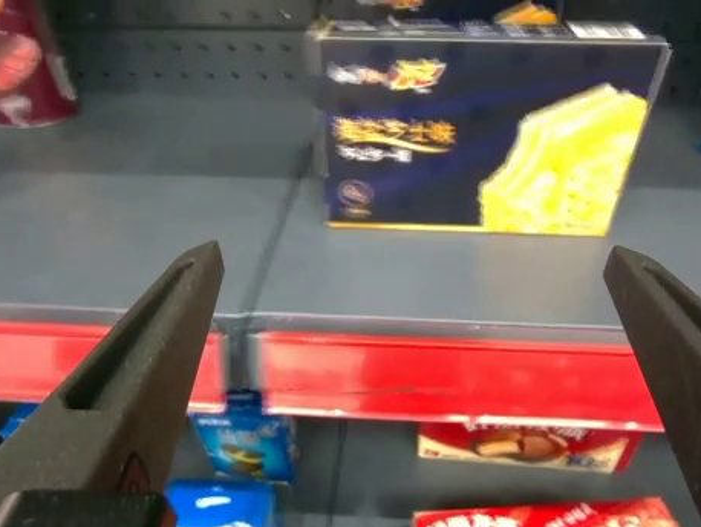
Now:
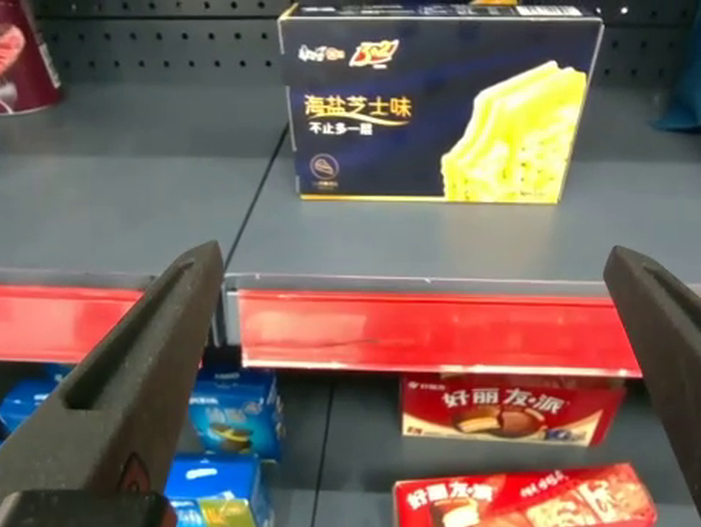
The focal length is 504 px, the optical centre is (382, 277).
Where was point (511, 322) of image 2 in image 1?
[562, 372]
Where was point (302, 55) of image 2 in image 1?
[339, 78]
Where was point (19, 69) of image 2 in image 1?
[33, 82]
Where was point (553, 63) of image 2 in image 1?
[610, 89]
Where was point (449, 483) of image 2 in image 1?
[470, 515]
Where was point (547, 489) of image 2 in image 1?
[574, 524]
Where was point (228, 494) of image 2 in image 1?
[241, 523]
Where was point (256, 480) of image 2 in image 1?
[270, 510]
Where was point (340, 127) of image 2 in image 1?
[377, 154]
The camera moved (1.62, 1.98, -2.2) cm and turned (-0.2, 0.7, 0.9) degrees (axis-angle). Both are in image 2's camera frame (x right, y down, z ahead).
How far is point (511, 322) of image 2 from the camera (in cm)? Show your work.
In image 1: (562, 372)
Lens distortion: small
With the camera's turn undone = (562, 372) rotated by (0.2, -0.7, -0.9) degrees = (556, 367)
Parallax in x = 556 - 511 = 45 px
Pixels from centre = 556 - 382 = 174 px
Depth = (focal length * move right - pixels from centre * move ahead) / parallax = (504 * 1.62 - 174 * (-2.2)) / 45 = (816.48 - (-382.8)) / 45 = 1199.28 / 45 = 26.7 cm
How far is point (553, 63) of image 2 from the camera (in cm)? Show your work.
In image 1: (610, 89)
Lens distortion: small
With the camera's turn undone = (610, 89) rotated by (0.2, -0.7, -0.9) degrees = (600, 85)
Parallax in x = 600 - 553 = 47 px
Pixels from centre = 600 - 382 = 218 px
Depth = (focal length * move right - pixels from centre * move ahead) / parallax = (504 * 1.62 - 218 * (-2.2)) / 47 = (816.48 - (-479.6)) / 47 = 1296.08 / 47 = 27.6 cm
